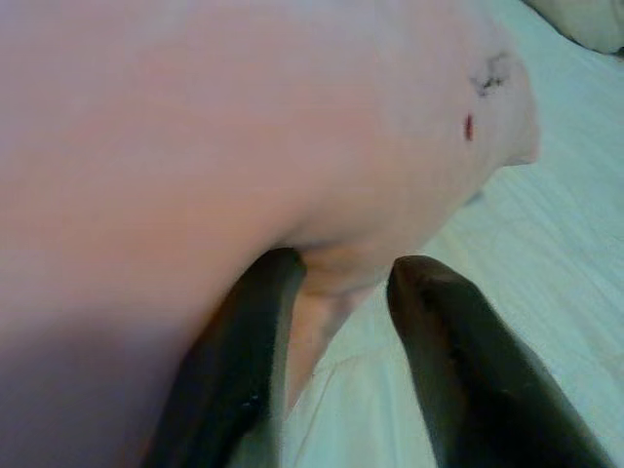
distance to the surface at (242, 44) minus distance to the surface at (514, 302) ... -18 centimetres.
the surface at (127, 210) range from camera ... 7 centimetres.
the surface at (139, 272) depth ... 7 centimetres.
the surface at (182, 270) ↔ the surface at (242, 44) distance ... 5 centimetres.
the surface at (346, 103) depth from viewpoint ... 10 centimetres.
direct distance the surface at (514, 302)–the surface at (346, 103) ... 23 centimetres.
